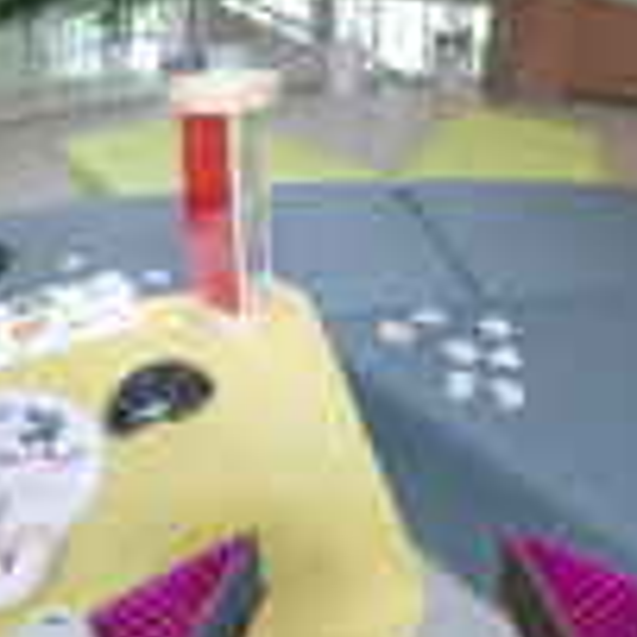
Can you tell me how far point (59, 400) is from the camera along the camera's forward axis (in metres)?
0.478

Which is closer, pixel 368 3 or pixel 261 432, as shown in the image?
pixel 261 432

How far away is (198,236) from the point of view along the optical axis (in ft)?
1.725

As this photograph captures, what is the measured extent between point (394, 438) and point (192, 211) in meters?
0.309

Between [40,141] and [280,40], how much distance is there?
2360mm

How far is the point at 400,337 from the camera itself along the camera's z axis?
0.641 metres

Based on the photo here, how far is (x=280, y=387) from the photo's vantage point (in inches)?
19.66

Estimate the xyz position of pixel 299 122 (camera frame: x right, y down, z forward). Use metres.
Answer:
(-0.134, -1.206, 3.271)

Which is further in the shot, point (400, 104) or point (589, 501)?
point (400, 104)

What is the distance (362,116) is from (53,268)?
2962 millimetres

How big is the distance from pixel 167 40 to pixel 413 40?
2464mm

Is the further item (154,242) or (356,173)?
(356,173)

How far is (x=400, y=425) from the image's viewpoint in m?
0.557

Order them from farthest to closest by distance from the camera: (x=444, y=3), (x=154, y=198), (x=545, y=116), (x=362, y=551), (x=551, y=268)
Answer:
(x=444, y=3), (x=545, y=116), (x=154, y=198), (x=551, y=268), (x=362, y=551)

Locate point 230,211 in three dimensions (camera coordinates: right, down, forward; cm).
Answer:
(-8.3, -9.9, 50.1)

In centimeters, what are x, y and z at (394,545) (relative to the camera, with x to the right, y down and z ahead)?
(5.0, 15.7, 35.6)

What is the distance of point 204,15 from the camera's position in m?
4.474

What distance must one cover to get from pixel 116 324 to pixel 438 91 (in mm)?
4448

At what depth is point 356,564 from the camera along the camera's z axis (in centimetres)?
34.4

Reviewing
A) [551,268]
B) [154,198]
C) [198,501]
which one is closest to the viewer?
[198,501]

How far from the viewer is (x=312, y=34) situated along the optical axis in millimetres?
4474

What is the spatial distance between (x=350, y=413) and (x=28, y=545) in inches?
11.32

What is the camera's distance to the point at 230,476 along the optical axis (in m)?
0.412
